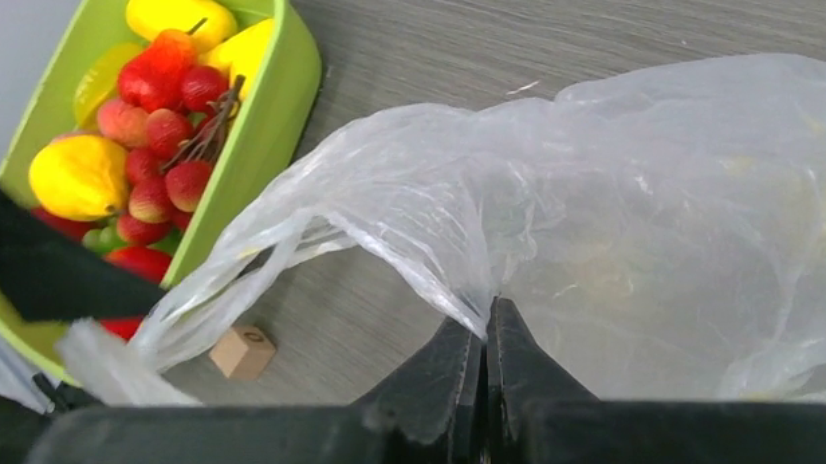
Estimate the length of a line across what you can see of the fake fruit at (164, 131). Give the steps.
Physical size ≈ 3.7 cm
Edge pixels: (149, 148), (180, 114)
Size in pixels = √((180 - 149)² + (148 - 114)²) = 46 px
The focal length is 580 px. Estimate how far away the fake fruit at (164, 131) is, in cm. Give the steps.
Distance = focal length × physical size / size in pixels = 580 × 3.7 / 46 = 46.7 cm
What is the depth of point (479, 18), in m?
0.450
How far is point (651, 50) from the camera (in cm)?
38.7
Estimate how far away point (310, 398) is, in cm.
43.4
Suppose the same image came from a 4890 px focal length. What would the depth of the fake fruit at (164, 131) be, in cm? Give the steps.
Distance = focal length × physical size / size in pixels = 4890 × 3.7 / 46 = 393.3 cm
